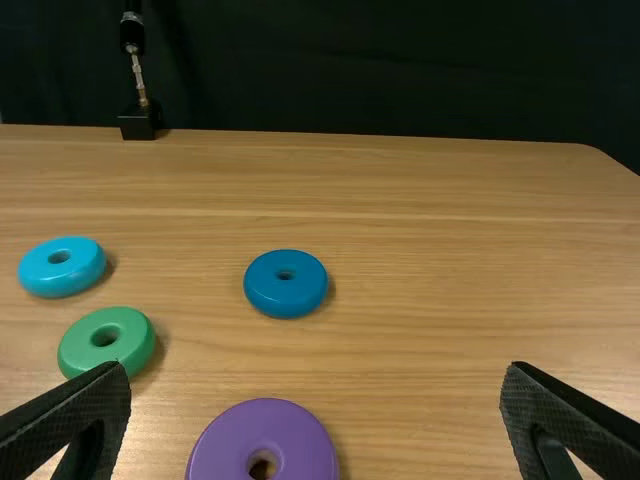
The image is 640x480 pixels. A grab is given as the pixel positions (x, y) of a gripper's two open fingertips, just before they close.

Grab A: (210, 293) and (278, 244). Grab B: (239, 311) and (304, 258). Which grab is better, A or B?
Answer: B

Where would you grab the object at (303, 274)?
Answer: [[230, 289], [339, 288]]

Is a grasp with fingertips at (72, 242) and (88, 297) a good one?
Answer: Yes

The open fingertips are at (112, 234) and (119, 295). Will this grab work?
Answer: No

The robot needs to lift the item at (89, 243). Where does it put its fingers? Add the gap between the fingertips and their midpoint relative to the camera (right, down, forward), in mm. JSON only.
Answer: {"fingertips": [[7, 293], [118, 253]], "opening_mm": 84, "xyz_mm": [-207, 25, 322]}

